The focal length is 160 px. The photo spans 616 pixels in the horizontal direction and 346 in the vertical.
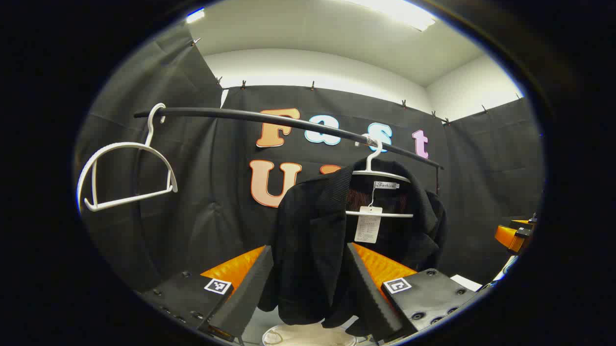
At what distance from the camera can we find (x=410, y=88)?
5.474 feet

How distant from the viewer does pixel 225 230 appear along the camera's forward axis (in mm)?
955

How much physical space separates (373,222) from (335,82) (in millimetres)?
1376

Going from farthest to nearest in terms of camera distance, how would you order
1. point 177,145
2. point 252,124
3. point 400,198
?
point 252,124 → point 177,145 → point 400,198

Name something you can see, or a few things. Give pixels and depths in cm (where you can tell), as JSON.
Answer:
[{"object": "paper tag", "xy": [367, 227], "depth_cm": 30.7}, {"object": "matt black knitted jacket", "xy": [314, 242], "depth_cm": 28.8}, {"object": "rail", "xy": [270, 120], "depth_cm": 26.5}, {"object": "smooth white plastic hanger", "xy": [370, 173]}]

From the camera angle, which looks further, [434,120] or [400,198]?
[434,120]

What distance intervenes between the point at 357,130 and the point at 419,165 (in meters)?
0.63

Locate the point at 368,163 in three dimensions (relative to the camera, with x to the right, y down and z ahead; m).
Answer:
(0.132, -0.024, 0.323)

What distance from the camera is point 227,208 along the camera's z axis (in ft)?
3.26

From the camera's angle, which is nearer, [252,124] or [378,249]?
[378,249]

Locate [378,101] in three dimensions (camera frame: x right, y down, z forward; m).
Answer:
(0.613, -0.719, 1.137)

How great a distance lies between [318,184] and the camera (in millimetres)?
353

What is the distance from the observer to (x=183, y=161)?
0.69 metres

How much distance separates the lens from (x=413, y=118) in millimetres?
1123

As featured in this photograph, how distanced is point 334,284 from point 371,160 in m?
0.31

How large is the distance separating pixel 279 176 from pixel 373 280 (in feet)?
3.21

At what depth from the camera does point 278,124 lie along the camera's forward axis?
0.28m

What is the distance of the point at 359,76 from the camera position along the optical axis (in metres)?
1.56
